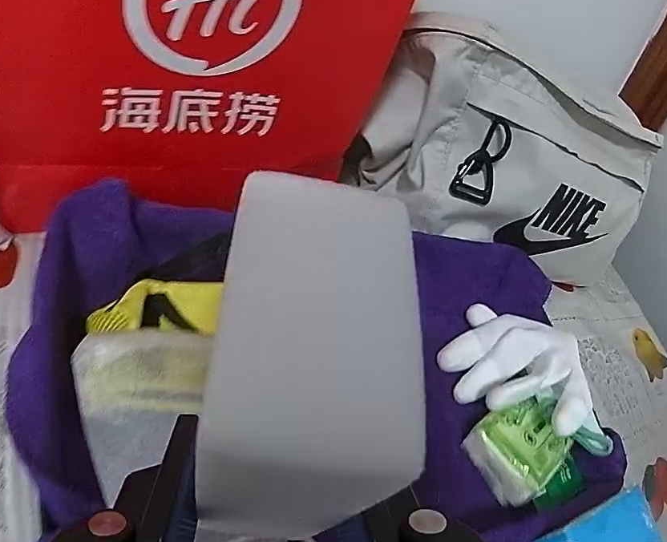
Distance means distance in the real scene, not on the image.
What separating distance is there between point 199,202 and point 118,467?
0.173 metres

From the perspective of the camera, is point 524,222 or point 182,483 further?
point 524,222

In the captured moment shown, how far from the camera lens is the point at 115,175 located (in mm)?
256

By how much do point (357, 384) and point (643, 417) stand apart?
0.446m

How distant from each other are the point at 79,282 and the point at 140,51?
0.123 meters

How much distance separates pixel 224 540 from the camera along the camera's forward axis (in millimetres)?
181

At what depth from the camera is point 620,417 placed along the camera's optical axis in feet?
1.202

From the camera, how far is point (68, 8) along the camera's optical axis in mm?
175

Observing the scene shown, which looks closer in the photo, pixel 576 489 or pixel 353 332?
pixel 353 332

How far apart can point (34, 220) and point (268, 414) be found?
0.268 m

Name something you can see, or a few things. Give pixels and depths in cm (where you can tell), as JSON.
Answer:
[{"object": "grey-white foam sheet", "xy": [313, 356], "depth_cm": 6.3}, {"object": "yellow-black pouch", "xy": [153, 304], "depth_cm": 23.2}, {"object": "clear packet", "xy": [135, 380]}, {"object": "green pack", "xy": [522, 454], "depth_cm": 24.9}, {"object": "beige Nike bag", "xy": [528, 156], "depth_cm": 34.1}, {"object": "purple cloth", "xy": [465, 300], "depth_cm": 36.3}]

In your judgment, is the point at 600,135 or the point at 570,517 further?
the point at 600,135

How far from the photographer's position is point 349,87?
0.276m

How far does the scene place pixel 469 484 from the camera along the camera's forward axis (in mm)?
258

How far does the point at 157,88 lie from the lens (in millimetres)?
227

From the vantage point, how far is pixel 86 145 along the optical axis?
0.771 ft

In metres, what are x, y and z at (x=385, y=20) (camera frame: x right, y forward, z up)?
(0.032, 0.249, 0.139)

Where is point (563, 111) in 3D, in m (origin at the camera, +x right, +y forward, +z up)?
(0.184, 0.345, 0.126)
